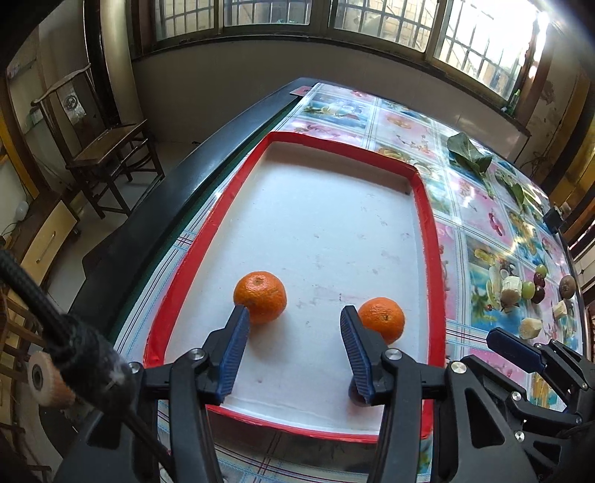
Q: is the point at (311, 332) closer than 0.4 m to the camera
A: Yes.
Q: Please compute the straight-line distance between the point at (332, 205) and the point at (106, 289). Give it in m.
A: 0.248 m.
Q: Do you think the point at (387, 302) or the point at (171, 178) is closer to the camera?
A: The point at (387, 302).
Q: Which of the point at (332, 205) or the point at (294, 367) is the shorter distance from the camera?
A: The point at (294, 367).
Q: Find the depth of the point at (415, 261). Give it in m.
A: 0.208 m.
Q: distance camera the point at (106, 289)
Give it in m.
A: 0.162 m.
